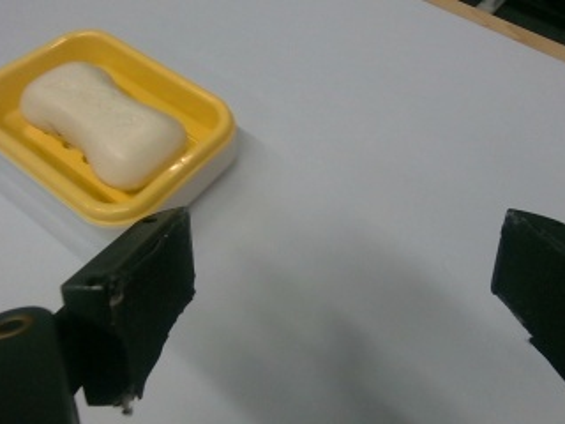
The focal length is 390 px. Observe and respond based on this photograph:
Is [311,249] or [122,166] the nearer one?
[122,166]

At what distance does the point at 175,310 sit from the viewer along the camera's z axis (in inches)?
3.32

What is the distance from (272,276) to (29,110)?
0.157 metres

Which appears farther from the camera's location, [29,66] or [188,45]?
[188,45]

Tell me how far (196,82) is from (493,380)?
10.15 inches

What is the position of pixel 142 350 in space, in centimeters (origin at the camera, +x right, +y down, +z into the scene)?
(-2.6, 2.5, 7.2)

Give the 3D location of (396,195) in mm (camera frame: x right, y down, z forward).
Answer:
(71, -10, 234)

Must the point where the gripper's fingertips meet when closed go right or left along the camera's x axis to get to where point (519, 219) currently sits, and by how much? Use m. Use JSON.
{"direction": "right", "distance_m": 0.036}

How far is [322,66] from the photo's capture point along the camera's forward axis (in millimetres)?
293

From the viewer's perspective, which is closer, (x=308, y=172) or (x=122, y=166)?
(x=122, y=166)

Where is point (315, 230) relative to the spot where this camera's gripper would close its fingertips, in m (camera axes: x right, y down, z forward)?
(0.003, 0.004, 0.107)

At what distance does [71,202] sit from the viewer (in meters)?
0.183

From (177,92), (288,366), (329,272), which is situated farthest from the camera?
(177,92)

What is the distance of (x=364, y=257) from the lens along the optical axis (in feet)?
0.693

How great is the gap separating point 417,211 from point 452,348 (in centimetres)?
8.1

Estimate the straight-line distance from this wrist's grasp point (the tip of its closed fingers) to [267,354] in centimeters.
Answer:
9.7

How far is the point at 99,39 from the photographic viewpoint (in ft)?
0.790

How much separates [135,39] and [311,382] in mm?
273

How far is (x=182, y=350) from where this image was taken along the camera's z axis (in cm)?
18.3

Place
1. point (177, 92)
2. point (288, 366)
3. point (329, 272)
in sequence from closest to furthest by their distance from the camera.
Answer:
point (288, 366) < point (329, 272) < point (177, 92)

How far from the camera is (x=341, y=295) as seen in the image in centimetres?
19.9

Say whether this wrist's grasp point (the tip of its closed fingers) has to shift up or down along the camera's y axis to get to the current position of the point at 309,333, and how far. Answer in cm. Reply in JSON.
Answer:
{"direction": "down", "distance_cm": 5.3}

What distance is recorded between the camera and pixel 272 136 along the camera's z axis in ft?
0.832

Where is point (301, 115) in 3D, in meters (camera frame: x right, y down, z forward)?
(0.013, -0.066, 0.265)

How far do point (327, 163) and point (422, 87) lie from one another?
0.109 metres

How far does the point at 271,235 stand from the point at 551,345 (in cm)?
15.6

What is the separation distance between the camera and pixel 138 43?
29.7 centimetres
